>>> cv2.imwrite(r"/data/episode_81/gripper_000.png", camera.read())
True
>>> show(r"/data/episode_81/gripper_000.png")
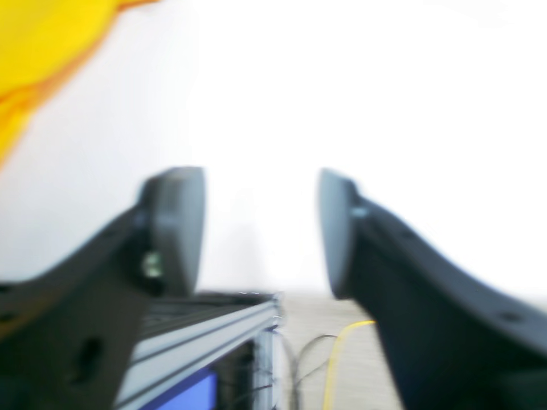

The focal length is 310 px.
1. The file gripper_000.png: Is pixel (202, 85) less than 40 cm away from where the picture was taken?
Yes
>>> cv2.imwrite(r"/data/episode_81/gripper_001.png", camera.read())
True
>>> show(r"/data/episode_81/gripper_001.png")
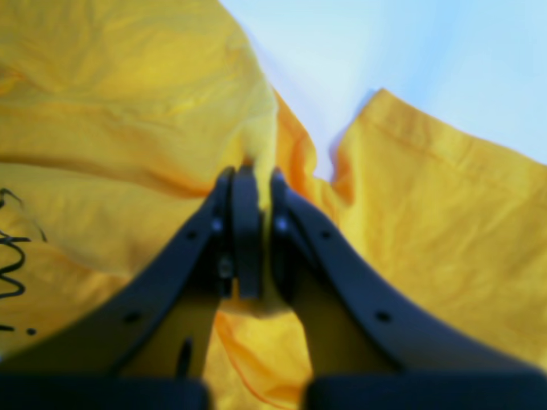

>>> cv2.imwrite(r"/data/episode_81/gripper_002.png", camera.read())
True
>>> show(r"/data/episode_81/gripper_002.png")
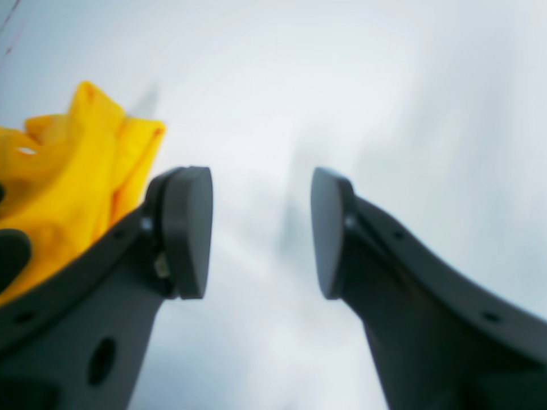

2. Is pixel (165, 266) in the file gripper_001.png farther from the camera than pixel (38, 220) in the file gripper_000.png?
No
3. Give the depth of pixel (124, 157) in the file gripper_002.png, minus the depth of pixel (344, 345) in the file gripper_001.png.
20.5 cm
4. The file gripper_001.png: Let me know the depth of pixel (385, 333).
About 5.4 cm
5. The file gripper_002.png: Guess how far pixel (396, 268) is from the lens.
About 6.9 cm
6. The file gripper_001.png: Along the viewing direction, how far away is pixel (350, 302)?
About 6.1 cm
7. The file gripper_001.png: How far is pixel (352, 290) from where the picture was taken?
About 6.5 cm
